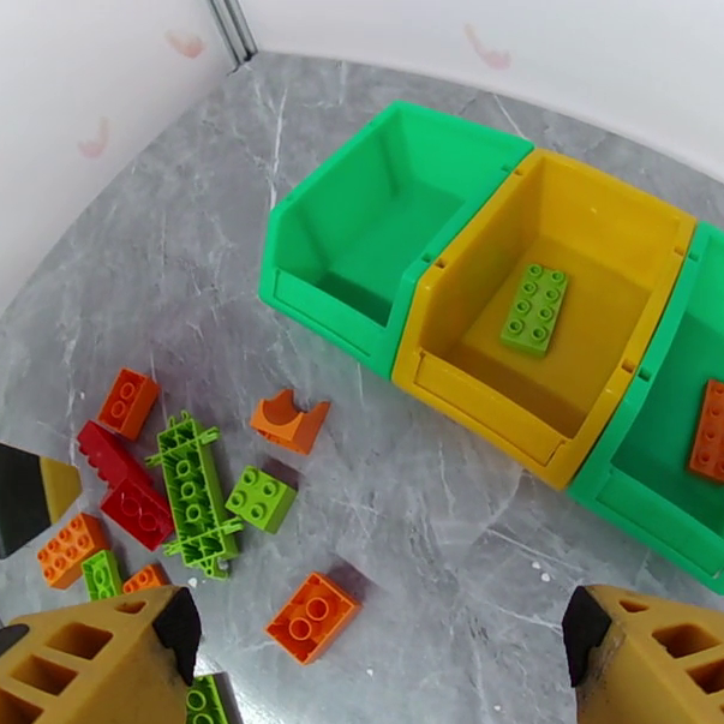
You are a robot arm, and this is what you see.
**Question:** Please report the left/right offset of the lime brick located at x=534, y=309 from the gripper.
A: 10 centimeters right B: 10 centimeters left
**Answer:** A

**Question:** In 3D, how far are the fingertips from the yellow bin located at x=484, y=402?
A: 27 centimeters B: 13 centimeters C: 19 centimeters D: 39 centimeters
**Answer:** C

**Question:** My fingers vs the orange brick located at x=717, y=430: how far apart, left to right?
A: 21 centimeters right B: 21 centimeters left
**Answer:** A

**Question:** how far away is the lime brick located at x=534, y=309 from the camera in this shot
A: 7 centimeters B: 15 centimeters C: 3 centimeters D: 32 centimeters
**Answer:** D

**Question:** How far back from the lens is the orange brick located at x=717, y=430?
A: 26 centimeters B: 54 centimeters
**Answer:** A

